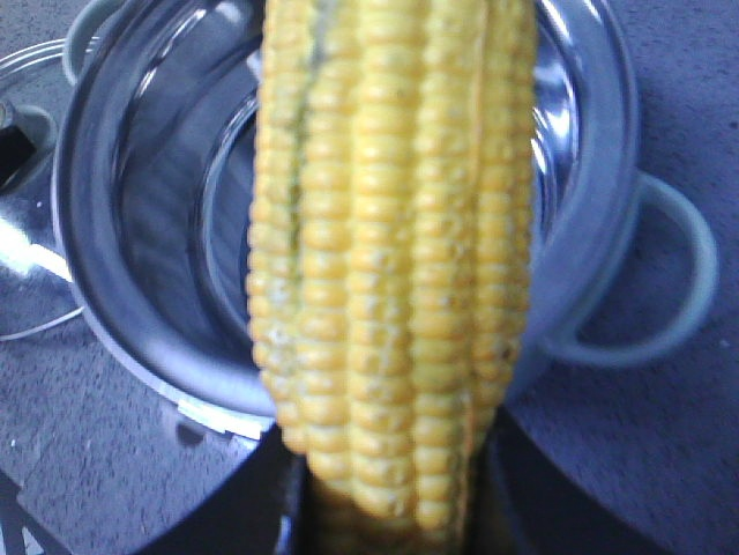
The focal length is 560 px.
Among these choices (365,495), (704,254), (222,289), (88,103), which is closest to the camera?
(365,495)

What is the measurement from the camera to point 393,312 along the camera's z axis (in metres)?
0.078

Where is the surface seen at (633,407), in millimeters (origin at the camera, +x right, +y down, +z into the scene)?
(134, 74, 295)

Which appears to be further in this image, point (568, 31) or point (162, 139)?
point (162, 139)

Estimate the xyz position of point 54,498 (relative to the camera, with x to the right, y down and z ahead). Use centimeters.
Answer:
(-19.3, 14.1, 34.4)

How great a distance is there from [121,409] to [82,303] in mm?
151

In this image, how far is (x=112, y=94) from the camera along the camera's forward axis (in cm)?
26.6

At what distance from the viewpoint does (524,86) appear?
86mm

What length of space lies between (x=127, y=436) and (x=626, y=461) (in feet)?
0.930

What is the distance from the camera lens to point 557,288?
7.52 inches

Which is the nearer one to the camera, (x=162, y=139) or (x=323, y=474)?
(x=323, y=474)

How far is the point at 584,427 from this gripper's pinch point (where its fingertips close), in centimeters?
21.7

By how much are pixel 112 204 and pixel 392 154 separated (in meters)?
0.213

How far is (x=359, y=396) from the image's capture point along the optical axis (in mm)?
78

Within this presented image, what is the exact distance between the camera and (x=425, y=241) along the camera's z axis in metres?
0.079

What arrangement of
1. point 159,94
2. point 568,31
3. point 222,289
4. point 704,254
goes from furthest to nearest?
point 222,289
point 159,94
point 568,31
point 704,254

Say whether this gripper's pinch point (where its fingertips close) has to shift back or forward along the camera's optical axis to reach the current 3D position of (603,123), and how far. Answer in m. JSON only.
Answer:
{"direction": "forward", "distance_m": 0.090}

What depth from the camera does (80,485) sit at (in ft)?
1.127

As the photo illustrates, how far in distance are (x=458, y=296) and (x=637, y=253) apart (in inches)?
10.85

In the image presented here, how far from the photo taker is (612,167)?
19.9 centimetres

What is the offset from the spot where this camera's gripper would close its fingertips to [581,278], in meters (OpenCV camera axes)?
(0.069, -0.028, 0.073)

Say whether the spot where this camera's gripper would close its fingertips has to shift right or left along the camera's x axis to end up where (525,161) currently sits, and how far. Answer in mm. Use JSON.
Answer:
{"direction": "right", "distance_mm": 22}

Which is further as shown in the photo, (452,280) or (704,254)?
(704,254)

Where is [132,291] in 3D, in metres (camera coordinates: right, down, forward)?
(-0.100, 0.011, 0.235)

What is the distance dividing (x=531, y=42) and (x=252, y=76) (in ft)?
0.887

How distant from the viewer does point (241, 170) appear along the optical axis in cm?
33.7

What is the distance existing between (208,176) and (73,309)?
142mm
